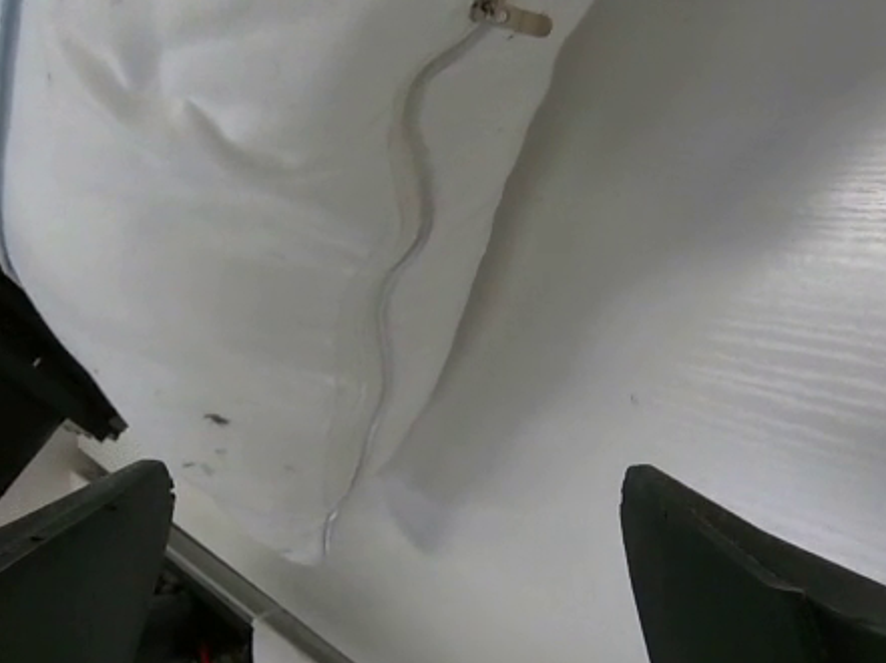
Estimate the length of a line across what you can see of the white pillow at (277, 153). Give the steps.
Actual size ≈ 13.7 cm
Edges: (14, 45), (486, 240)
Size in pixels = √((486 − 14)² + (240 − 45)²) = 511 px
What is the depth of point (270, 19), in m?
0.159
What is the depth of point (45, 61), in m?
0.193
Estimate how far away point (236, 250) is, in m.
0.212
